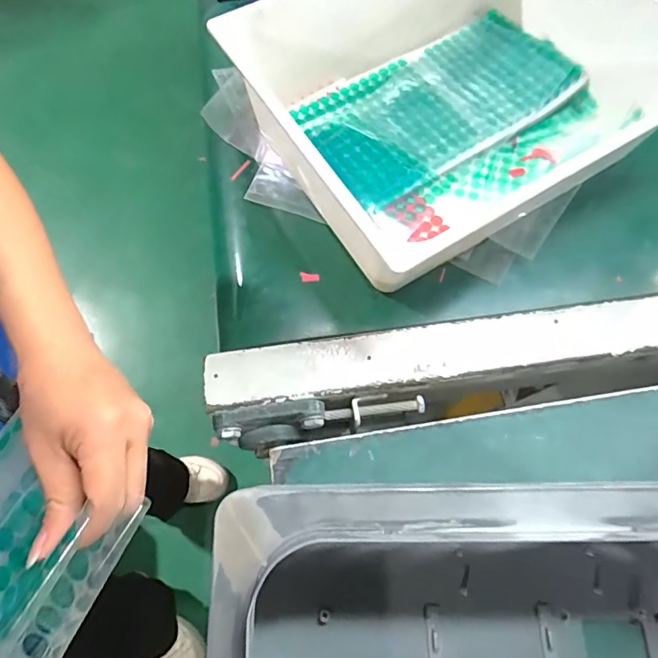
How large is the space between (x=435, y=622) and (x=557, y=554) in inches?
4.02

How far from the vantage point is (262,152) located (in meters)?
0.48

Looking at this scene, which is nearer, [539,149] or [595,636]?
[595,636]

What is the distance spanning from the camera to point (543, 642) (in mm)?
367

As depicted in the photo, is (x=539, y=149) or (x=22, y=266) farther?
(x=539, y=149)

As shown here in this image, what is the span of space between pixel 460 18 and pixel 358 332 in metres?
0.39

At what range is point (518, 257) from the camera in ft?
1.46

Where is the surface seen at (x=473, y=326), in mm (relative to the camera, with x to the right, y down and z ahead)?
(124, -4, 423)

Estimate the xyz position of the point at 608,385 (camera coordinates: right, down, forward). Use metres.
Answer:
(0.233, 0.045, 0.422)

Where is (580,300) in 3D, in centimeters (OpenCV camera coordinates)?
(22.1, -2.8, 43.5)

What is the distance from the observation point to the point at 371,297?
17.03 inches

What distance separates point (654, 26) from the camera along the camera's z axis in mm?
447

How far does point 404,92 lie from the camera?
1.592ft

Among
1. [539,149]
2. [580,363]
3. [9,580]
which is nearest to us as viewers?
[9,580]

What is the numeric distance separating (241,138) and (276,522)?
14.53 inches

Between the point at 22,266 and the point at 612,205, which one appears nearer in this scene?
the point at 22,266

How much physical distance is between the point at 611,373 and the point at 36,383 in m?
0.43

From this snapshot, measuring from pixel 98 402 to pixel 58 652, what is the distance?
0.14 meters

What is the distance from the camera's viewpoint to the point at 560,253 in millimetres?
453

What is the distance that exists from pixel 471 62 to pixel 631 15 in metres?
0.15

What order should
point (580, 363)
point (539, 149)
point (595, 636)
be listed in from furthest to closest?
point (539, 149)
point (580, 363)
point (595, 636)

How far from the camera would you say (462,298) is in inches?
16.97

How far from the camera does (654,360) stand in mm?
426
